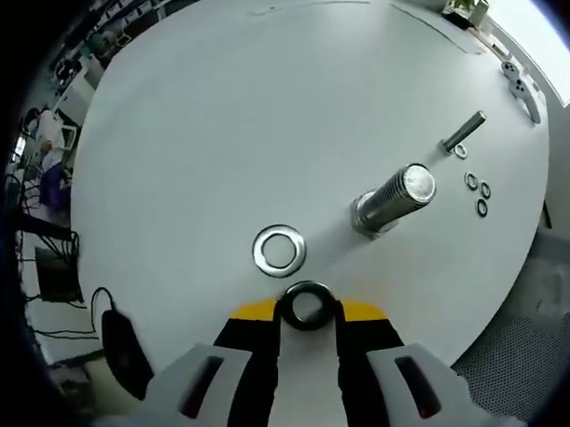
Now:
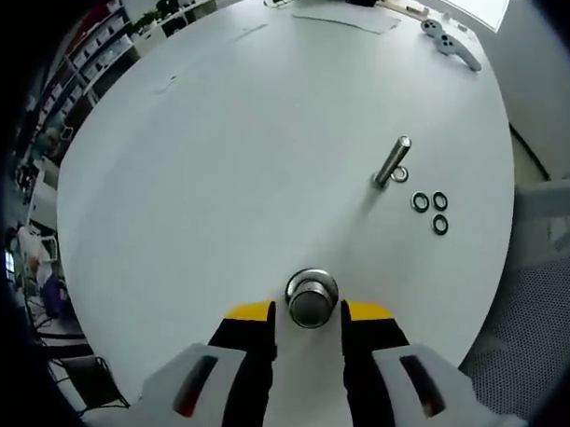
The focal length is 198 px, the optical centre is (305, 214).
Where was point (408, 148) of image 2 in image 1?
[482, 121]
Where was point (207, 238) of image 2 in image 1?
[278, 125]
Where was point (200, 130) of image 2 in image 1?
[295, 49]
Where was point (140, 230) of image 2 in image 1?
[198, 105]
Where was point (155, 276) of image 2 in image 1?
[196, 147]
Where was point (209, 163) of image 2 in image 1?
[300, 73]
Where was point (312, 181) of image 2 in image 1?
[393, 121]
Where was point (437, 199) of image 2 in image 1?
[483, 187]
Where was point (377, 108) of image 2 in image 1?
[452, 100]
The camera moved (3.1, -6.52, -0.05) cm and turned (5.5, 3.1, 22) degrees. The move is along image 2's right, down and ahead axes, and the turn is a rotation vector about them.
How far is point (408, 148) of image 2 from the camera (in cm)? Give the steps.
Same point in image 1: (482, 121)
Lens distortion: too large to triangulate
Depth ~ 10.5 cm
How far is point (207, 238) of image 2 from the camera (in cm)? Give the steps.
Same point in image 1: (278, 125)
Lens distortion: too large to triangulate
Depth ~ 15.6 cm
